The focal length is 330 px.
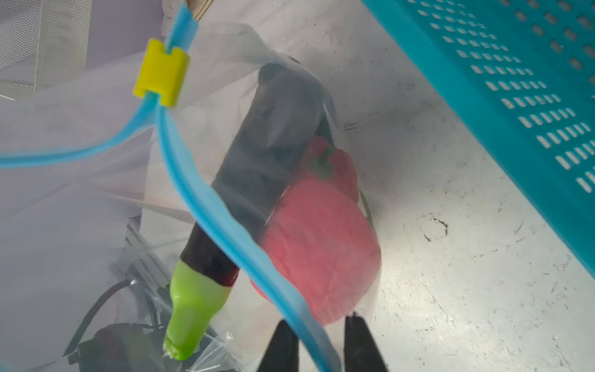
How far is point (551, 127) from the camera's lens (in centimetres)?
14.3

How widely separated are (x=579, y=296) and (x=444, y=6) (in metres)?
0.185

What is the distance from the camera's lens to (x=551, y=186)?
11.7 cm

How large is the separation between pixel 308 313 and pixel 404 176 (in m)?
0.201

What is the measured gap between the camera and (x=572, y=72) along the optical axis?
7.17 inches

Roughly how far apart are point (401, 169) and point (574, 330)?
14.4cm

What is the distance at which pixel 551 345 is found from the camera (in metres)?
0.207

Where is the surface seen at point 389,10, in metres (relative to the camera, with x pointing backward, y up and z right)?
(-0.156, 0.085, 0.047)

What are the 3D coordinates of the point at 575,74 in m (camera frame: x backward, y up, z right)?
(-0.181, 0.063, 0.168)

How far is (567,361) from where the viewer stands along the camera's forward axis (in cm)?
20.2

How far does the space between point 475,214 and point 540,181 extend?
12.1 cm

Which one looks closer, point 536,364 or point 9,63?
point 536,364

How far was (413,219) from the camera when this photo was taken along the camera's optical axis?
10.52 inches

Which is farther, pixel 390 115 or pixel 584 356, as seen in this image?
pixel 390 115

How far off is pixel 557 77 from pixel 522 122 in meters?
0.091

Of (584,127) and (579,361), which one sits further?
(579,361)

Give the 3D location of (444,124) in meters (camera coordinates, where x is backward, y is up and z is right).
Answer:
(-0.242, 0.045, 0.114)

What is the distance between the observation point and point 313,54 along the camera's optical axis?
333mm

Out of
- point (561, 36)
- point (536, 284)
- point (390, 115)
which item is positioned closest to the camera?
point (561, 36)

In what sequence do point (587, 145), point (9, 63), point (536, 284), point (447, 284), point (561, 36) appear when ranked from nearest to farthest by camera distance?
point (587, 145) → point (561, 36) → point (536, 284) → point (447, 284) → point (9, 63)

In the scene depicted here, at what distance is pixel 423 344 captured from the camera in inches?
10.59

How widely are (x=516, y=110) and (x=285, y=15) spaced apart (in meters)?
0.293

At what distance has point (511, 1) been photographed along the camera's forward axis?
201mm
